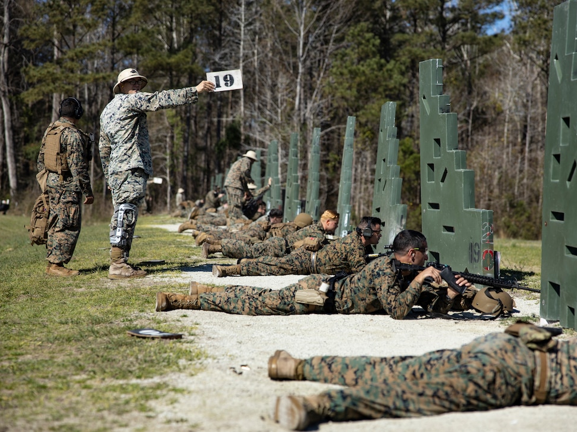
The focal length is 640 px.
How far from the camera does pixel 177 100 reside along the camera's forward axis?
798 centimetres

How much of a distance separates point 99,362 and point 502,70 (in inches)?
1559

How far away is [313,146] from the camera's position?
1632 cm

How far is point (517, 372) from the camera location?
3.66 m

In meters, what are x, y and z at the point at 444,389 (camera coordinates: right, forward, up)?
(0.88, 3.58, -0.98)

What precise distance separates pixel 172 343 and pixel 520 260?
9.30 m

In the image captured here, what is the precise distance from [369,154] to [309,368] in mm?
30888

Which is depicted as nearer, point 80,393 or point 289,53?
point 80,393

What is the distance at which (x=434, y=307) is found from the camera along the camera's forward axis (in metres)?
6.51

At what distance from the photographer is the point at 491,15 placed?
3391cm

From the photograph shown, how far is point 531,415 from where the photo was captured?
3669 mm

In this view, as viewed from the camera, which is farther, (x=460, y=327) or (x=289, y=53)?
(x=289, y=53)

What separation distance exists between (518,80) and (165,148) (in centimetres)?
2697

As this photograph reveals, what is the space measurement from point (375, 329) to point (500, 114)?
116 ft

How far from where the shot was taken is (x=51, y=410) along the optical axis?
3649mm

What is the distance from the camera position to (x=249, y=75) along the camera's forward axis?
1749 inches

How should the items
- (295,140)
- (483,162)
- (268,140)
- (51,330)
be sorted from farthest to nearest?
(268,140) → (483,162) → (295,140) → (51,330)

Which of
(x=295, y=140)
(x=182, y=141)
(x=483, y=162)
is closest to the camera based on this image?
(x=295, y=140)

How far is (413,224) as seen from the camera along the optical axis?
25.4 meters

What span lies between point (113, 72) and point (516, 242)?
2373 cm

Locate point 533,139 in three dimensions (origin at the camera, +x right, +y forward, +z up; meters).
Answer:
(14.13, 36.51, 4.43)

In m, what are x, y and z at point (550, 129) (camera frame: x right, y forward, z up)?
(2.58, 6.25, 0.85)

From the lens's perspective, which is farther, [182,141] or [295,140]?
[182,141]
